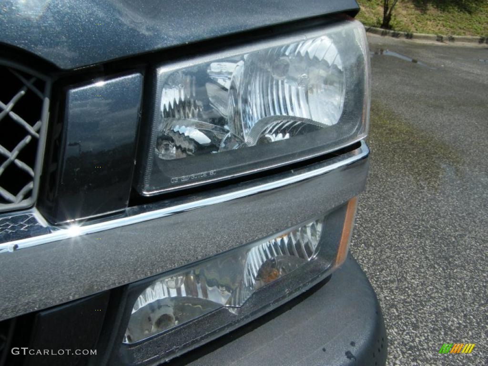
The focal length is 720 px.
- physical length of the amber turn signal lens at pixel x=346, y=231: 0.119m
